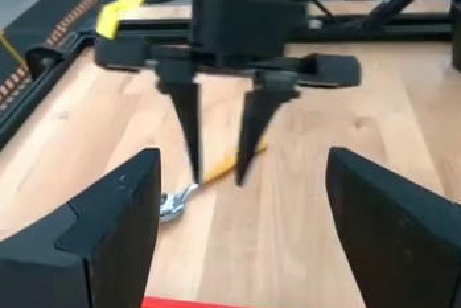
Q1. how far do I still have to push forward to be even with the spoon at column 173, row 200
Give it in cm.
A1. 30

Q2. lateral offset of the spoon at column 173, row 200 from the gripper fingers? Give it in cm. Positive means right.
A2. -5

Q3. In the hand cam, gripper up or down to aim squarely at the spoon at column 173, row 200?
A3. down

